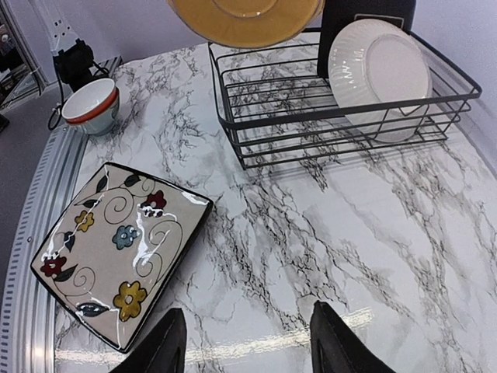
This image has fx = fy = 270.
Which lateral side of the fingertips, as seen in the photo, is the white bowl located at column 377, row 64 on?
right
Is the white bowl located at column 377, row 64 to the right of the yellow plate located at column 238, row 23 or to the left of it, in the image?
right
